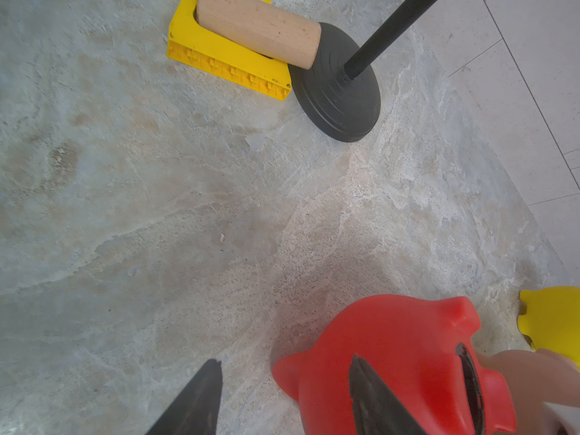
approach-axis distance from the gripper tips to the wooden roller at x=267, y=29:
0.158 m
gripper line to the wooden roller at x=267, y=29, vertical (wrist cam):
0.130 m up
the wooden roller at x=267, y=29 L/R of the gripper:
left
